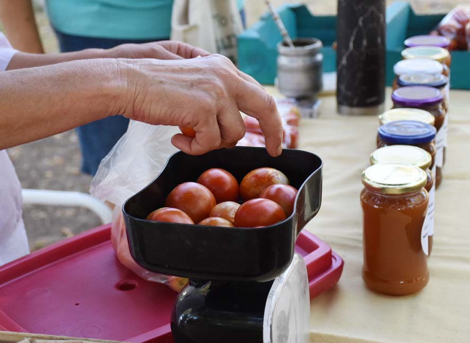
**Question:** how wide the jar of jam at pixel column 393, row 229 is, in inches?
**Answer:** 2.5

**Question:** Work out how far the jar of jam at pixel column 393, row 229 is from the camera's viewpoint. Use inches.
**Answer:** 36.8

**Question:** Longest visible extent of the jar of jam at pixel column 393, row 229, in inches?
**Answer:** 5.6

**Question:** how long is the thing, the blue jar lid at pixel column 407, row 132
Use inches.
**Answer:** 2.7

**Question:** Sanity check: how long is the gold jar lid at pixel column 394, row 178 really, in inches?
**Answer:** 2.7

